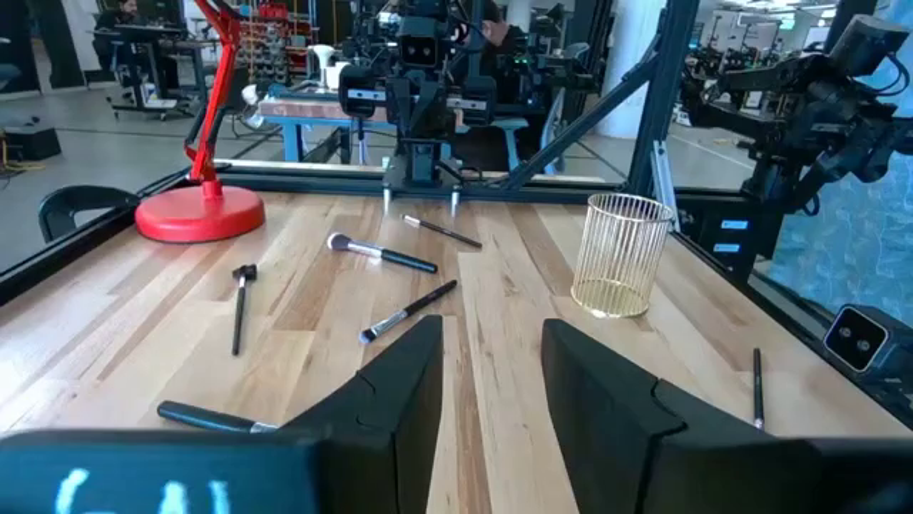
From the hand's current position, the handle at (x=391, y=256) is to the left.
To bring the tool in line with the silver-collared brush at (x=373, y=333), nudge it left.
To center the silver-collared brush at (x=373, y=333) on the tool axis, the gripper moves 8.5 cm left and 13.7 cm down.
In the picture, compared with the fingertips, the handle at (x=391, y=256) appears higher.
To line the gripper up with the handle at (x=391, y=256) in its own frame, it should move 8.9 cm left and 11.9 cm down.
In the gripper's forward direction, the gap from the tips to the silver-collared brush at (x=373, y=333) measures 25.4 cm.
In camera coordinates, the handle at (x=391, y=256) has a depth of 52.7 cm.
